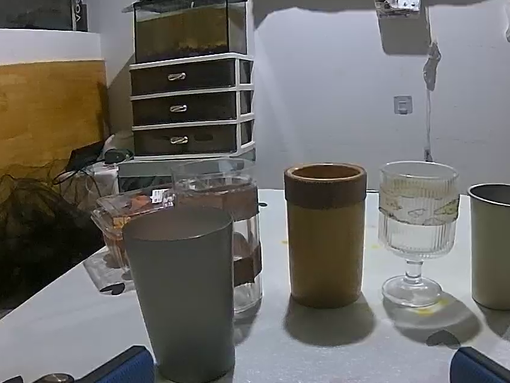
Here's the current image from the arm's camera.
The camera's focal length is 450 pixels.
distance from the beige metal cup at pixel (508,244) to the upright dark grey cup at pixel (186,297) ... 263 millimeters
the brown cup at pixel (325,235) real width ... 68 millimeters
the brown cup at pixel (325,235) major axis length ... 134 millimeters
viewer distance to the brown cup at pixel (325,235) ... 380 millimeters
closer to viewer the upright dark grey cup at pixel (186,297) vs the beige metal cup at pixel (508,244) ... The upright dark grey cup
